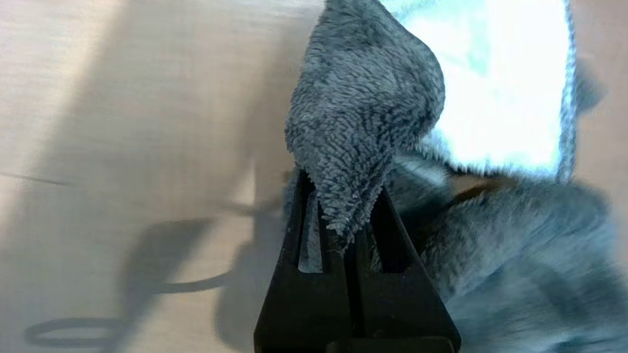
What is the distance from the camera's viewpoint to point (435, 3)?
0.137 m

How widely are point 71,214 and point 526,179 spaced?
0.690 feet

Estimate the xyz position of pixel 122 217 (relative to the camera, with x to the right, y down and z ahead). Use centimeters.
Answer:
(-9.4, 2.0, 17.8)

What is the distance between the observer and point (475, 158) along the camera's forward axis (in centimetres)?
14.9

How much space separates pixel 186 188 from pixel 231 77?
0.185 feet

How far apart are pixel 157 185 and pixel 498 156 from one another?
0.150 m

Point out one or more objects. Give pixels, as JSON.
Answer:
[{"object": "cloth", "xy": [372, 117]}]

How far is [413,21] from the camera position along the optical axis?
138 mm

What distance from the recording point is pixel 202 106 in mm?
159

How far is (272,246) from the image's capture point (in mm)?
181

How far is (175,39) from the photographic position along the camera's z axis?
151 mm

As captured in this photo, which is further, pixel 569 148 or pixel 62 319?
pixel 62 319

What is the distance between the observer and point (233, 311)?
192mm

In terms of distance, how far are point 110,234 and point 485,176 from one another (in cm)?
17.7

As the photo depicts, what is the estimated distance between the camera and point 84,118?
6.41 inches

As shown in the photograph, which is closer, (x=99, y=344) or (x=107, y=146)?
(x=107, y=146)

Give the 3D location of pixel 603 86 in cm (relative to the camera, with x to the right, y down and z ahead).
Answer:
(11.5, -3.6, 14.9)
